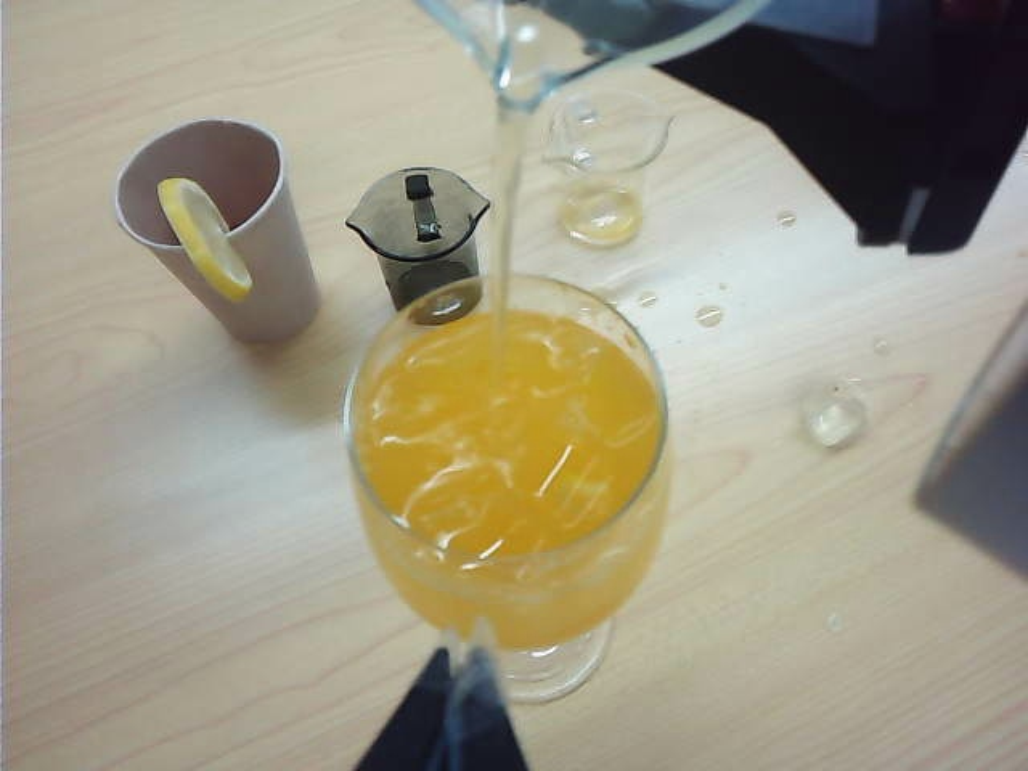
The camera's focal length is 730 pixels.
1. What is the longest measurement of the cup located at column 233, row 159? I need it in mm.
Around 104 mm, longest side.
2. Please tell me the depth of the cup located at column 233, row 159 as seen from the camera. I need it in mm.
I'd say 350 mm.
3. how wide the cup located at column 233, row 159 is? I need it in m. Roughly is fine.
Looks like 0.06 m.
